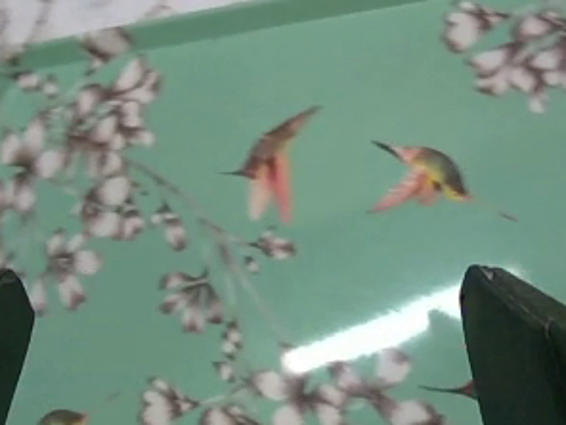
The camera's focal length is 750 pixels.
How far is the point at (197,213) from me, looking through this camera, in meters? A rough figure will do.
0.44 m
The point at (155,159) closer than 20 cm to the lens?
no
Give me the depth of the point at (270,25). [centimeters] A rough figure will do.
44 cm
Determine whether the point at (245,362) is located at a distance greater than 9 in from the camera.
yes
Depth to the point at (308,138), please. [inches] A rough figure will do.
17 in
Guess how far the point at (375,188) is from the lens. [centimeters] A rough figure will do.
40 cm
